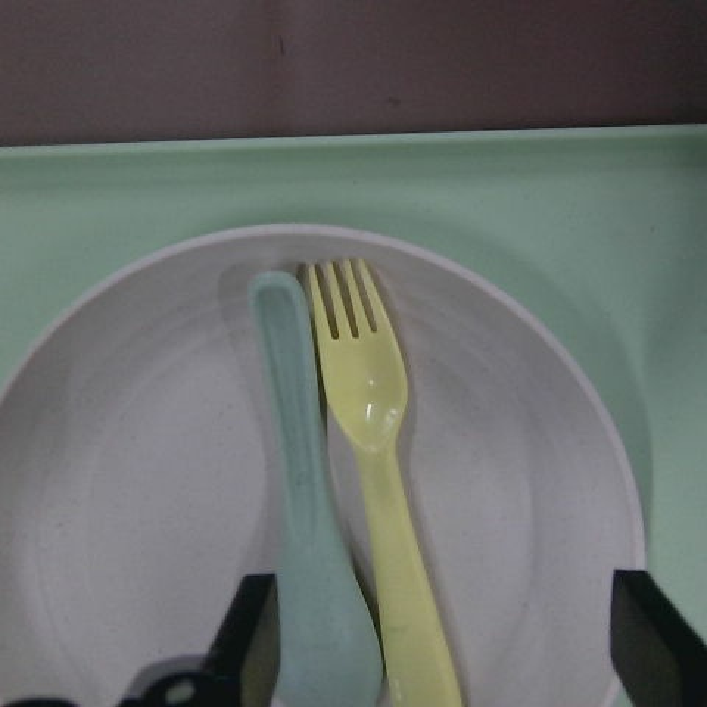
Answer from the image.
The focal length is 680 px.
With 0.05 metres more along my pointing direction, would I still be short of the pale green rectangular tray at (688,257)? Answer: Yes
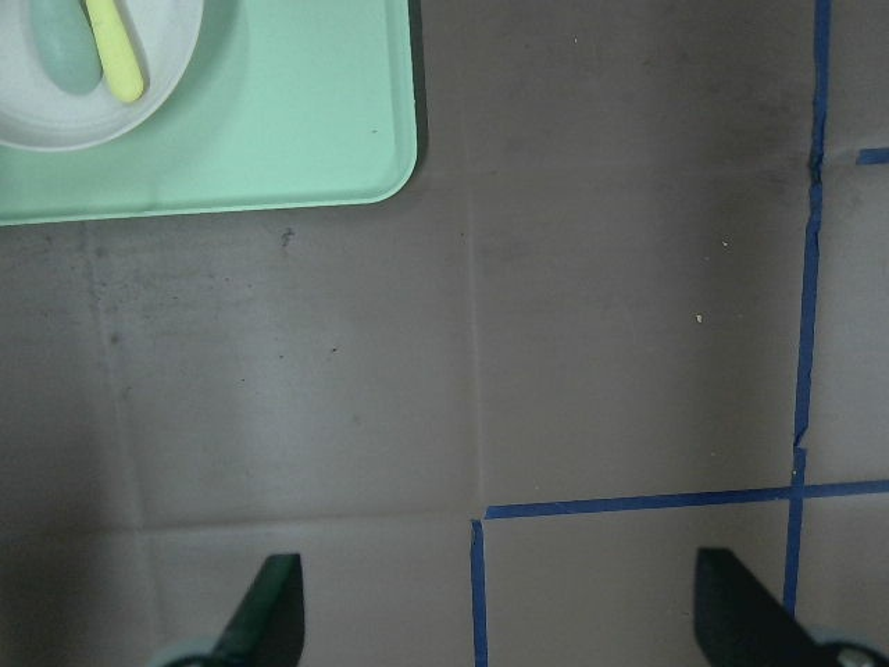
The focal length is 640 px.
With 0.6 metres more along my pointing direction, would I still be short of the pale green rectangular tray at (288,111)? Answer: No
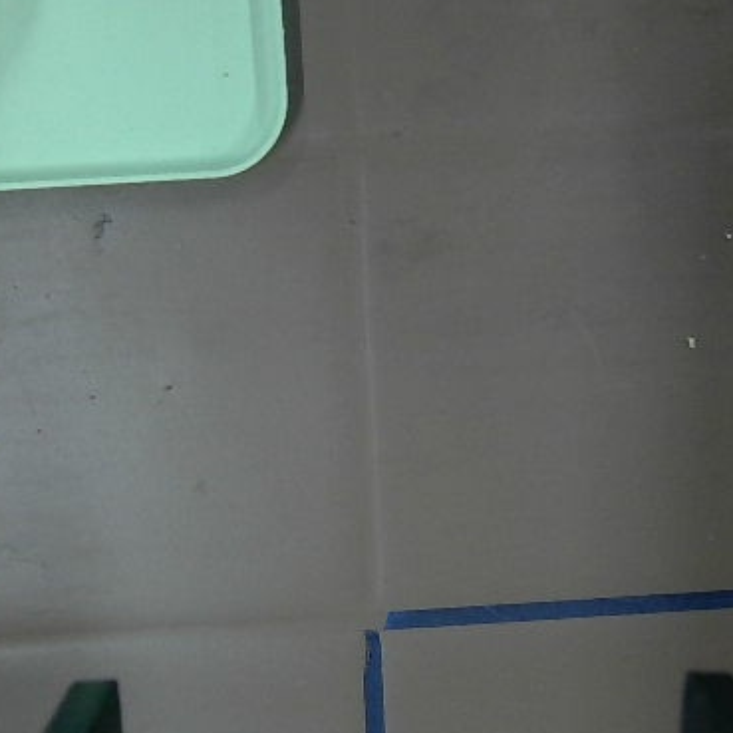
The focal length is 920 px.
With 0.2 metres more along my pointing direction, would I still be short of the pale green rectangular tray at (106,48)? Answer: Yes
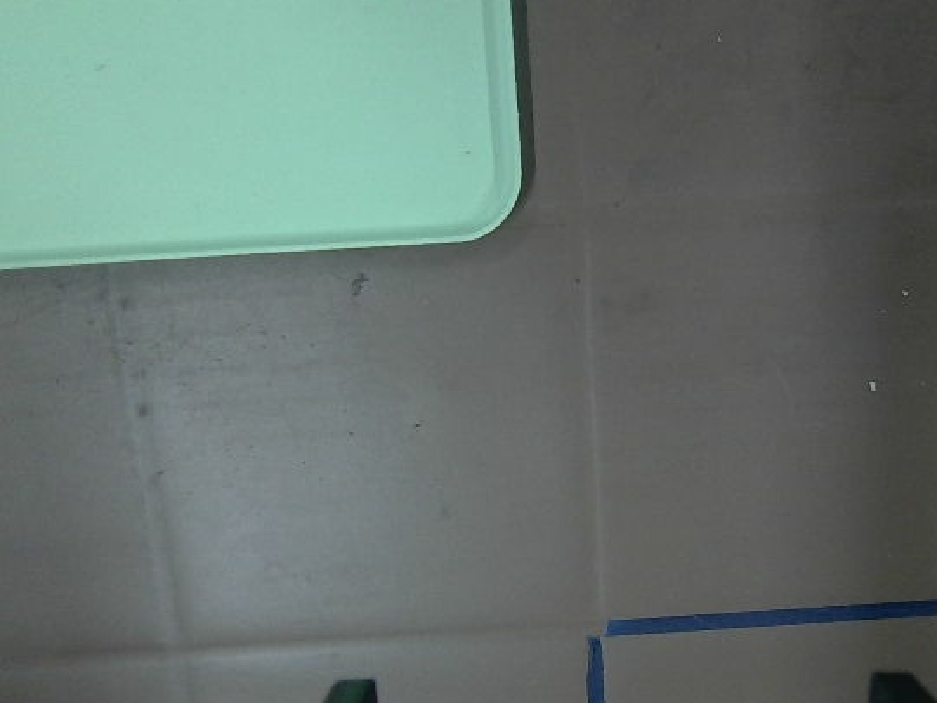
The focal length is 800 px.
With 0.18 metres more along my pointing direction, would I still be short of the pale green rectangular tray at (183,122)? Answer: Yes
